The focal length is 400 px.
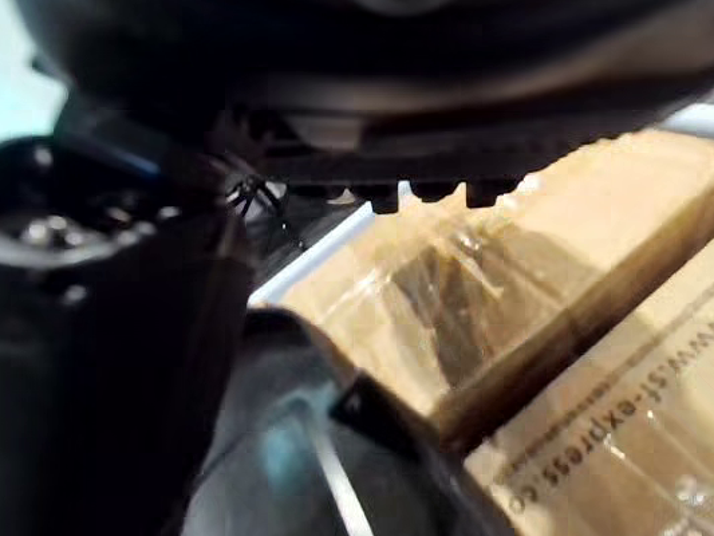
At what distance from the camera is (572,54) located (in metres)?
0.049

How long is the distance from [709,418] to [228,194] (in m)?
0.121

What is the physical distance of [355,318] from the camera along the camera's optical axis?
187mm

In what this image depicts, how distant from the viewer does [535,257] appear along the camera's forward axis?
0.495 feet

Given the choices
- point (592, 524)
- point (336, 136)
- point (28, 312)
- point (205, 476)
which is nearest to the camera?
point (28, 312)

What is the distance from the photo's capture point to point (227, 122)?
56 mm

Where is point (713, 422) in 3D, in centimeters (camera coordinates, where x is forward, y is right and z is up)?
(9.6, 8.6, -3.7)

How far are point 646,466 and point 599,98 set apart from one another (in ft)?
0.304

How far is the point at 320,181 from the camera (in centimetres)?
7.8

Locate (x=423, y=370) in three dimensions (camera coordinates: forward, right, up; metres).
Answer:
(0.149, 0.025, -0.038)

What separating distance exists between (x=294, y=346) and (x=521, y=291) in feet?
0.278

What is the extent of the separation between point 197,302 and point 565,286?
123 millimetres

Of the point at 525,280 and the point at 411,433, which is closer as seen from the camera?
the point at 411,433

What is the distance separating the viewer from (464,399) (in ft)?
0.442

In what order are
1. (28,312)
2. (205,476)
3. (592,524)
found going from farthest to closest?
(205,476)
(592,524)
(28,312)

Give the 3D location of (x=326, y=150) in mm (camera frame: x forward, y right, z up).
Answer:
(65, -5, 19)

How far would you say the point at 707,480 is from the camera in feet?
0.299

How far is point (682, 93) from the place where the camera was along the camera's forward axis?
0.055 m

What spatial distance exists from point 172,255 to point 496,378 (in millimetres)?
115

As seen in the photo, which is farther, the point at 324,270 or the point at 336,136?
the point at 324,270

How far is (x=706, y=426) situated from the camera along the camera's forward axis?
0.097m

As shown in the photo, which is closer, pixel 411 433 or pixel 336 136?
pixel 336 136

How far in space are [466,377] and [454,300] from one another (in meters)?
0.033
